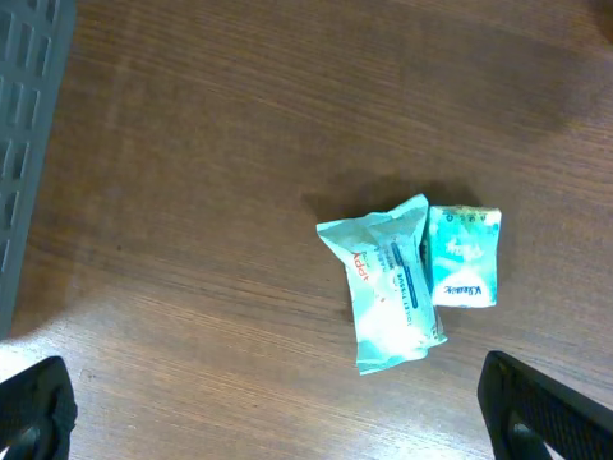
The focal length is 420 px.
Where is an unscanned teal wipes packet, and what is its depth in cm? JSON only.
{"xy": [374, 240], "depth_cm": 30.9}
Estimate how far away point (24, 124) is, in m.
0.294
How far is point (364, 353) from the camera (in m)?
0.333
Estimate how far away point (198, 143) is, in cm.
33.9
